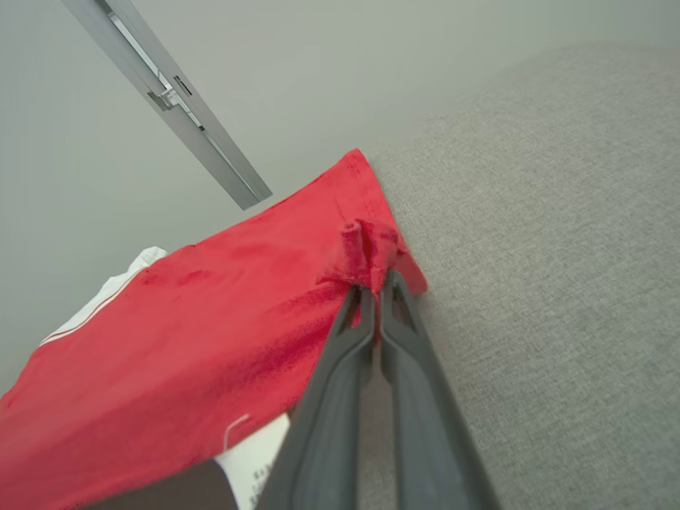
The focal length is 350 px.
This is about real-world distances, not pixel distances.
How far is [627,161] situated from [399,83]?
501 mm

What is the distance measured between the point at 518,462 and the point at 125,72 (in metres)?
0.719

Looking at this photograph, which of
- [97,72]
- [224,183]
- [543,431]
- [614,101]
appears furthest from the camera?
[224,183]

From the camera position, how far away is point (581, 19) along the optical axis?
1.943 ft

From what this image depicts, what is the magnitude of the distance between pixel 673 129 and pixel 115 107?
0.737 meters

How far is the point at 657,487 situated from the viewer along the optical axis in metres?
0.110

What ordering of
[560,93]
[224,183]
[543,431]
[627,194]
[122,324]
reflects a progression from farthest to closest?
[224,183]
[122,324]
[560,93]
[627,194]
[543,431]

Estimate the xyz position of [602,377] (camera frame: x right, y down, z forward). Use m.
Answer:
(0.110, 0.051, 0.137)

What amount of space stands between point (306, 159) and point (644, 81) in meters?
0.543

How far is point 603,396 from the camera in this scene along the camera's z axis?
0.438ft

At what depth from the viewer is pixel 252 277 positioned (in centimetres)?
28.2

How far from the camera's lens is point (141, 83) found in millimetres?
590

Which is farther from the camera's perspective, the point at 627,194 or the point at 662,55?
the point at 662,55

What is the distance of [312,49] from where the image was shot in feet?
1.919

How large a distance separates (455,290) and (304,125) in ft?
1.796

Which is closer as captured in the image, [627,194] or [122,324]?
[627,194]

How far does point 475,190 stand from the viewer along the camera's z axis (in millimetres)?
246

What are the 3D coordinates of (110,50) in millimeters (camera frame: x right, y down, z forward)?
(-362, -323, 557)

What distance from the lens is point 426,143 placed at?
1.083 feet

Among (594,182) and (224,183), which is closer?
(594,182)

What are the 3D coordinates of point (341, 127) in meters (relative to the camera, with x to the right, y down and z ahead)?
(0.003, -0.245, 0.667)

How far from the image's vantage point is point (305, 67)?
60.0 centimetres

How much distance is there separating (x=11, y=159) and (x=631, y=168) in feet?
2.901
